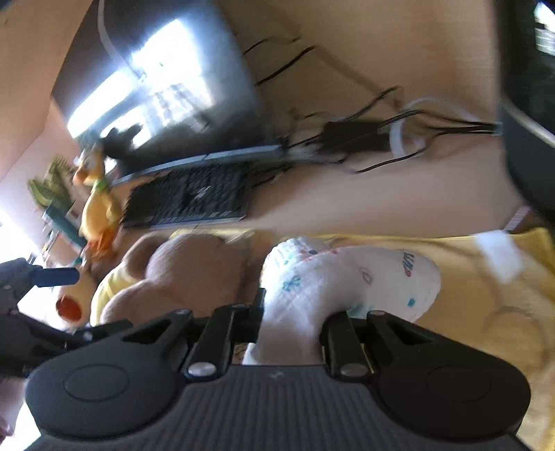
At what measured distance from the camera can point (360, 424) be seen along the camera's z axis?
3.7 cm

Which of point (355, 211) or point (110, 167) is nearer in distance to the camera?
point (355, 211)

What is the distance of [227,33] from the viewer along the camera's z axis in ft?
0.739

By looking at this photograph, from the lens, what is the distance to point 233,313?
0.292ft

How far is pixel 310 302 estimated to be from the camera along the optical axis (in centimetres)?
8.9

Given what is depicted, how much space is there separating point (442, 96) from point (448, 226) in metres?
0.213

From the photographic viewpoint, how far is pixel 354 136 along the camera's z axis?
0.390 meters

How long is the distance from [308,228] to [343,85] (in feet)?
0.800

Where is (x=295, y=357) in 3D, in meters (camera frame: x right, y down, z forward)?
(0.006, 0.043, 0.081)

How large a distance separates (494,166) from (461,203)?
10.0 cm

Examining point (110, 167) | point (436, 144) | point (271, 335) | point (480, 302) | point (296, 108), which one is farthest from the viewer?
point (110, 167)

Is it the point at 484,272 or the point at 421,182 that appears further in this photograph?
the point at 421,182

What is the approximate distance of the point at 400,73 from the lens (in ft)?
0.989

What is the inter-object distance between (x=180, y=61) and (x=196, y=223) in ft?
0.932

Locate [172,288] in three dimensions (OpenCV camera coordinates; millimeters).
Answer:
(-103, 54, 234)

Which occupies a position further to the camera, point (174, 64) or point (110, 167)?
point (110, 167)

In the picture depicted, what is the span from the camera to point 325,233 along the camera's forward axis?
33.1cm

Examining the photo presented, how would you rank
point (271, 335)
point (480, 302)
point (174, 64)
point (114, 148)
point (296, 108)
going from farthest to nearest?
point (114, 148) → point (296, 108) → point (174, 64) → point (480, 302) → point (271, 335)

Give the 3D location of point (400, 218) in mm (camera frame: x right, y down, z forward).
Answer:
(152, -18, 293)

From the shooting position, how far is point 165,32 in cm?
24.6

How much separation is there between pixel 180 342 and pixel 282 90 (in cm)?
44.9

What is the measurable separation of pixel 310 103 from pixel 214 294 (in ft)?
1.162

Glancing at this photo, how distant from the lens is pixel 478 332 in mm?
172
